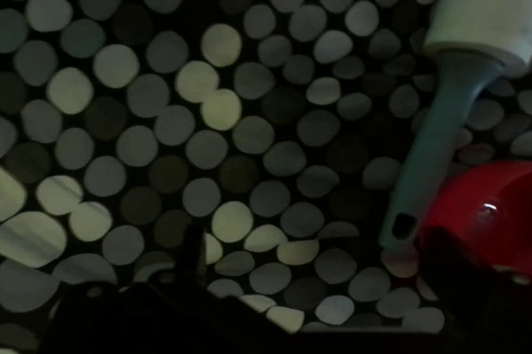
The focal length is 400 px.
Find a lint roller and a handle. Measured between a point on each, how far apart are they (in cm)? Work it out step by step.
Lint roller: pixel (485, 31), depth ≈ 22.7 cm
Handle: pixel (468, 69), depth ≈ 24.6 cm
Offset across the image ≈ 1.6 cm
Depth offset = 24.6 - 22.7 = 1.9 cm
Straight-line distance = √(offset across the image² + depth offset²) = √(1.6² + 1.9²) = 2.5 cm
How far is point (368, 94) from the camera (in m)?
0.276
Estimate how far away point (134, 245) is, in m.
0.298
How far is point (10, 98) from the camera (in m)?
0.274
